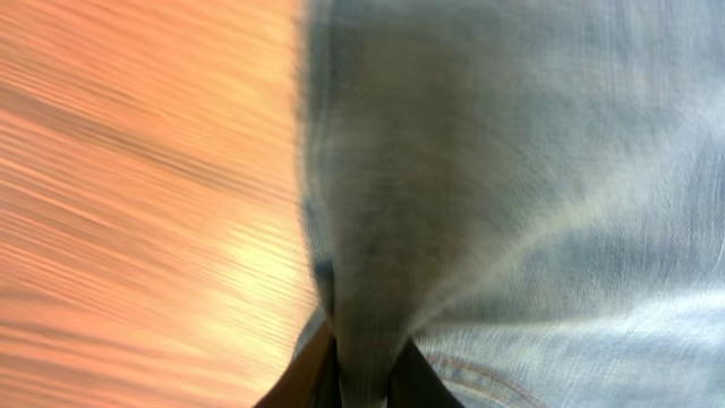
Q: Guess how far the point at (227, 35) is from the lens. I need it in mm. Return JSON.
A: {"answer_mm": 125}
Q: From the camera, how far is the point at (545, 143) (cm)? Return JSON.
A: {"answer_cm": 12.8}
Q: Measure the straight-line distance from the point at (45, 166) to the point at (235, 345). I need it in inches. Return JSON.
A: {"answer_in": 4.2}
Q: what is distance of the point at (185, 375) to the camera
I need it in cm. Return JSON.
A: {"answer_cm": 17.2}
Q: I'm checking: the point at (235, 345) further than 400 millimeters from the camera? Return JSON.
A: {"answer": false}
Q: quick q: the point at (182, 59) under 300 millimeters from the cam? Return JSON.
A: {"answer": true}
